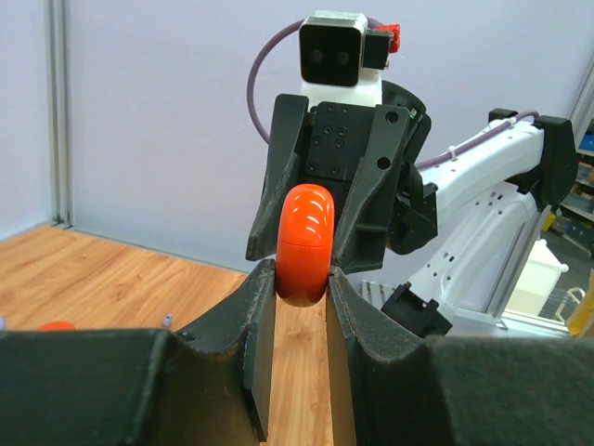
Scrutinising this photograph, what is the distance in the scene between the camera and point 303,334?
0.609 m

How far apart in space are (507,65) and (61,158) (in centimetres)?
94.4

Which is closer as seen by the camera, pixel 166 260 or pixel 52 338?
pixel 52 338

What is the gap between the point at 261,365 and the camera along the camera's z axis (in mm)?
95

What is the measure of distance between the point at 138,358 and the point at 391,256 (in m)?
0.812

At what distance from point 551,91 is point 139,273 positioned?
2.760 ft

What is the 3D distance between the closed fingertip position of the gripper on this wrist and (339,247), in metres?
0.032

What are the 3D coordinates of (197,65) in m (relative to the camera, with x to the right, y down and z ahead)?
(-0.214, -0.325, 0.729)

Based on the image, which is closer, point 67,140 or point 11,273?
point 11,273

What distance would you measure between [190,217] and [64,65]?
0.407 m

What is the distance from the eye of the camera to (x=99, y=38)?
2.401ft

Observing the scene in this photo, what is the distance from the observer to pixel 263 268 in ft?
0.437

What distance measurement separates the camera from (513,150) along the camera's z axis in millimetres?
412

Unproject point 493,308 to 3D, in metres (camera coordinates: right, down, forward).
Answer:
(0.422, 0.181, 0.796)

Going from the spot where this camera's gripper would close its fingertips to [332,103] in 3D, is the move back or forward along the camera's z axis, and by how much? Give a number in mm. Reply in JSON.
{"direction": "forward", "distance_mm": 91}

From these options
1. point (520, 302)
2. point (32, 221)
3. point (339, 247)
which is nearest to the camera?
point (339, 247)

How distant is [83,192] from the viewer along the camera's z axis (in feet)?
2.796

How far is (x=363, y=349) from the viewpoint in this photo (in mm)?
63

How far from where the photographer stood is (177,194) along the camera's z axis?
0.827 meters

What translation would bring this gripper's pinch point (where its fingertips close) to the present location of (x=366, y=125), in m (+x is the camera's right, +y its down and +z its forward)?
(0.042, -0.084, 0.086)

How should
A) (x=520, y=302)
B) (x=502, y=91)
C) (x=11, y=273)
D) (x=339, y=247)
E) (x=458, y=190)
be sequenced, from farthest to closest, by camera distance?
(x=520, y=302)
(x=502, y=91)
(x=11, y=273)
(x=458, y=190)
(x=339, y=247)

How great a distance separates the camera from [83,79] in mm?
763

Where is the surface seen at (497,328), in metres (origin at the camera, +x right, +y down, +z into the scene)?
(0.414, 0.216, 0.762)

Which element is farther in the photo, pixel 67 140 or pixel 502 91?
pixel 67 140

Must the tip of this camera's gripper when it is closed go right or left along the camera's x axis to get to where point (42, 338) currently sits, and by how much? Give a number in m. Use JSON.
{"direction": "left", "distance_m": 0.024}

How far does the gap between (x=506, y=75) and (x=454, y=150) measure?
0.379 m

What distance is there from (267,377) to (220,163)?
2.369 ft
